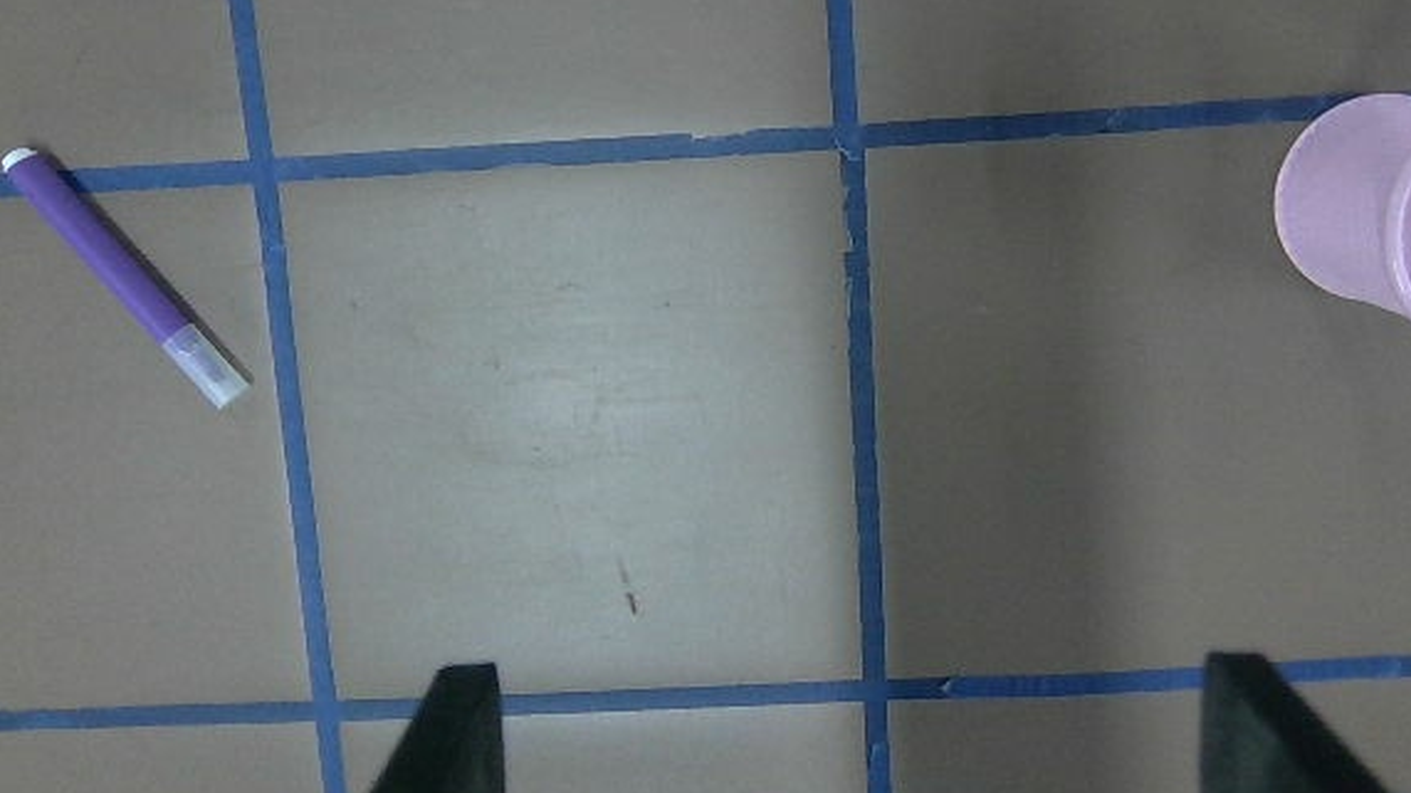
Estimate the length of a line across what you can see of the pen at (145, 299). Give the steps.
Actual span ~ 13.4 cm
Opposite edges: (12, 151), (233, 397)
Span in the image = sqrt((233 - 12)**2 + (397 - 151)**2) = 331 px
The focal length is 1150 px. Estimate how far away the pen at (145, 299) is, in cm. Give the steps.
Distance = focal length * actual span / span in the image = 1150 * 13.4 / 331 = 46.6 cm
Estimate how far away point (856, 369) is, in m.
0.477
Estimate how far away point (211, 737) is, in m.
0.513
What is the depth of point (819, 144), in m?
0.462
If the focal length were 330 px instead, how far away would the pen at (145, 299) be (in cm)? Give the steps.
Distance = focal length * actual span / span in the image = 330 * 13.4 / 331 = 13.4 cm
